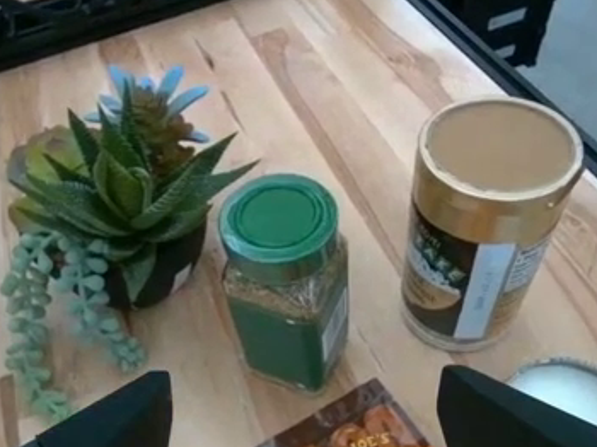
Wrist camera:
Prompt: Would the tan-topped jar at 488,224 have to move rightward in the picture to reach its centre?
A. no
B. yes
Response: A

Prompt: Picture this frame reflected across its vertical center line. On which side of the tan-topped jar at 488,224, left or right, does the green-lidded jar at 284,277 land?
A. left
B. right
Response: B

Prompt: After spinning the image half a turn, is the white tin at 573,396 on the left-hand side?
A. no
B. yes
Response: B

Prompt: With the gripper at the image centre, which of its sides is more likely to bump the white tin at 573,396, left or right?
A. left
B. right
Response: B

